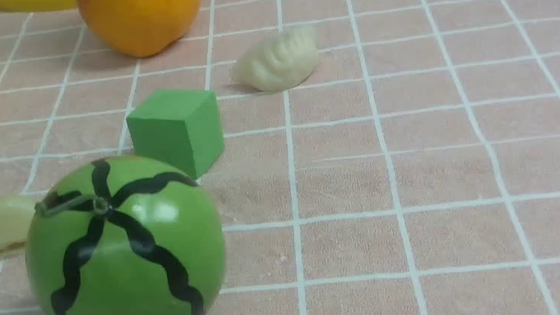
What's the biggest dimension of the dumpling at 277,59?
Around 54 mm, longest side.
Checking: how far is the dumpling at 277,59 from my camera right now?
401 mm from the camera.
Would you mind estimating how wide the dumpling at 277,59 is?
My estimate is 31 mm.
